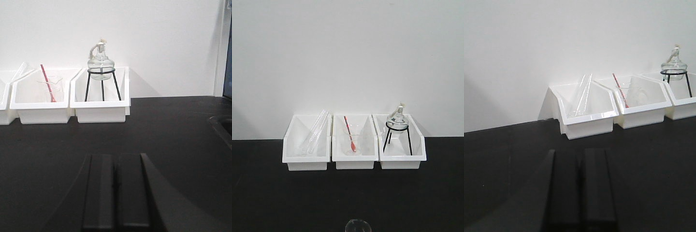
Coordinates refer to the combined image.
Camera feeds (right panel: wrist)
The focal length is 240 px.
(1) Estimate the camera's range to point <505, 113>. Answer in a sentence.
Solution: The camera is 31.2 in from point <505, 113>.
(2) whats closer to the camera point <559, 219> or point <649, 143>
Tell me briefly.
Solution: Point <559, 219>.
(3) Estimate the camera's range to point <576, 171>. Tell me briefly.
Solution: 3.9 in or so.
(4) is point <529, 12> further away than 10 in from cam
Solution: Yes.
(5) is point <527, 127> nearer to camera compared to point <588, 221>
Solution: No.
